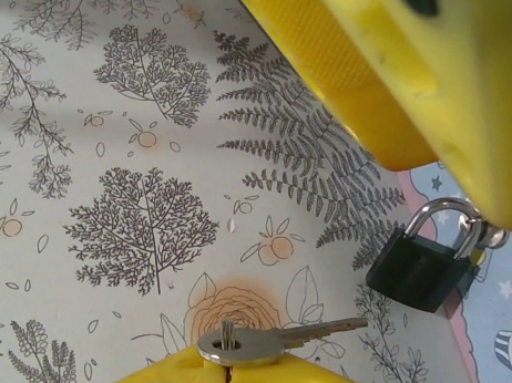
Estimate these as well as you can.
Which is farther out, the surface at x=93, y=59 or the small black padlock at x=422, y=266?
the surface at x=93, y=59
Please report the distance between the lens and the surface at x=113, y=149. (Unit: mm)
around 198 millimeters
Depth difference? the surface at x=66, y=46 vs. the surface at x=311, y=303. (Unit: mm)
around 36 millimeters
